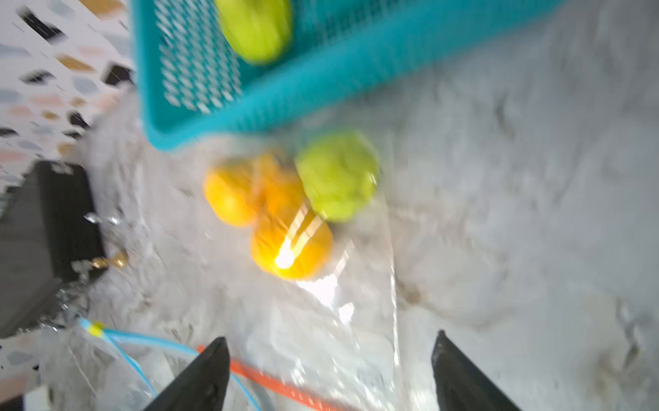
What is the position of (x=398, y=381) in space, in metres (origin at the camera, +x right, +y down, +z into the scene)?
(0.061, 0.144, 0.217)

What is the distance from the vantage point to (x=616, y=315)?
0.522 ft

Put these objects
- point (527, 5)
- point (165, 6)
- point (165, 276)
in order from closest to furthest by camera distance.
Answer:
point (527, 5) → point (165, 6) → point (165, 276)

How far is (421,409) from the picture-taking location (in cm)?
20.8

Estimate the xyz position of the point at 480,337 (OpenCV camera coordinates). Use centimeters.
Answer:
(11.7, 9.5, 19.1)

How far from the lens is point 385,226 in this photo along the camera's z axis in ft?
0.741

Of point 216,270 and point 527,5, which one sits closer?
point 527,5

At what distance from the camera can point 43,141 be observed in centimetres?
50.7

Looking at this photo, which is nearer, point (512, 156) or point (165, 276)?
point (512, 156)

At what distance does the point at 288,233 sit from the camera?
20.8cm

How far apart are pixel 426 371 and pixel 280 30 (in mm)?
313

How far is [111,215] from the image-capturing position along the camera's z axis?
429mm

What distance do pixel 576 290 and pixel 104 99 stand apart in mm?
687

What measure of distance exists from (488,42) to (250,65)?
0.228 metres

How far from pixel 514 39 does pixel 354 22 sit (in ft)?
0.445

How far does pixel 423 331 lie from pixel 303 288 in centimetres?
12.0

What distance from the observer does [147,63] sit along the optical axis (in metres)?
0.206

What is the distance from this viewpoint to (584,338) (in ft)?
0.542

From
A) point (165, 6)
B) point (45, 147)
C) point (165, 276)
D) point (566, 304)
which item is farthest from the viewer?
point (45, 147)

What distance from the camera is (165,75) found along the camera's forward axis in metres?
0.214

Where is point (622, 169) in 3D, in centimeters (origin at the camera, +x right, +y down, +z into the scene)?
(18.9, -2.2, 15.9)

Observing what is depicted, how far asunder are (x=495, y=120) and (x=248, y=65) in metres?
0.246

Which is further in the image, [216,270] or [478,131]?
[216,270]
